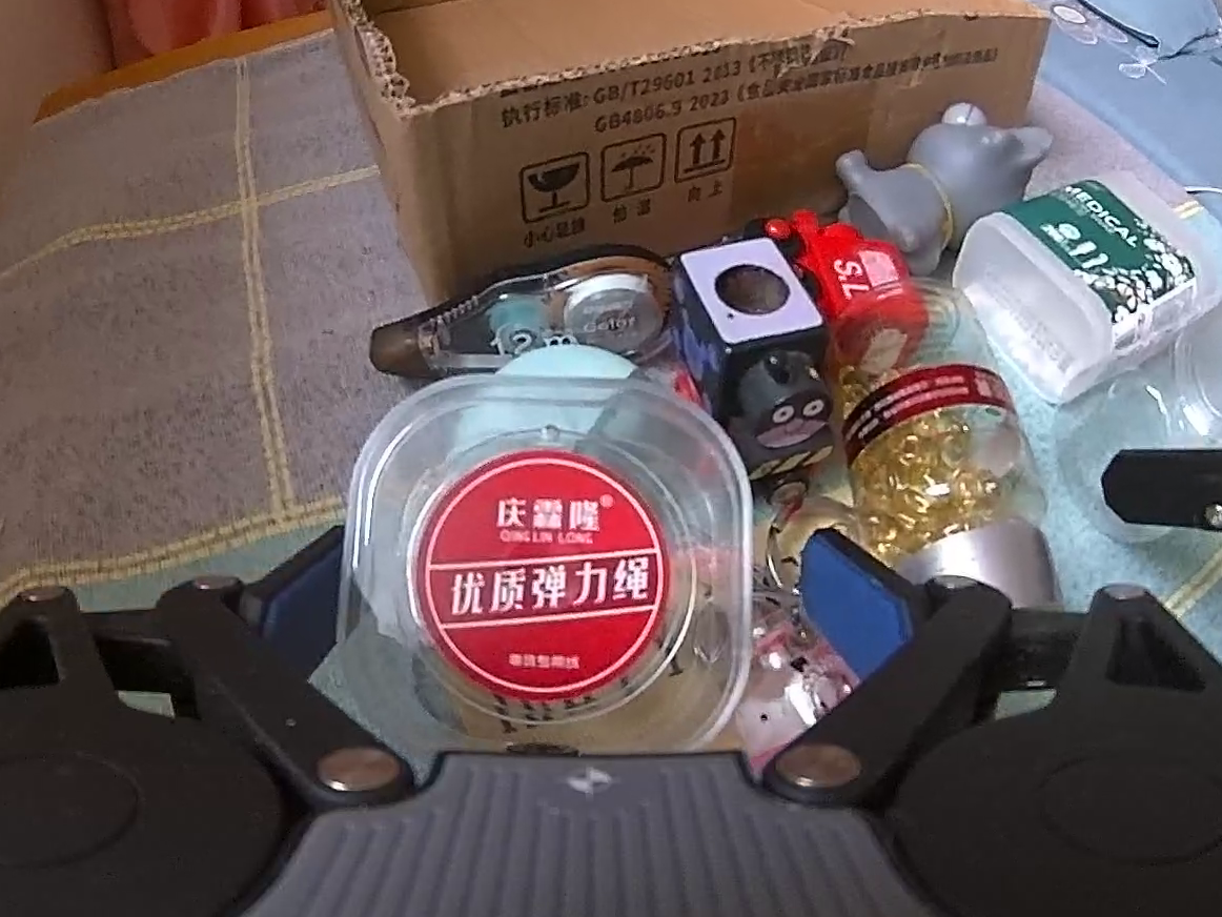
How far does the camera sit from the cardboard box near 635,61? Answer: The cardboard box near 635,61 lies at roughly 19.3 cm from the camera.
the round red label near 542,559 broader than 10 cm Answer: no
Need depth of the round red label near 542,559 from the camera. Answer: From the lens, the round red label near 542,559 is about 12.9 cm away.
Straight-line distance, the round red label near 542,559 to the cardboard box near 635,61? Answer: The cardboard box near 635,61 lies at a distance from the round red label near 542,559 of about 12.9 cm.
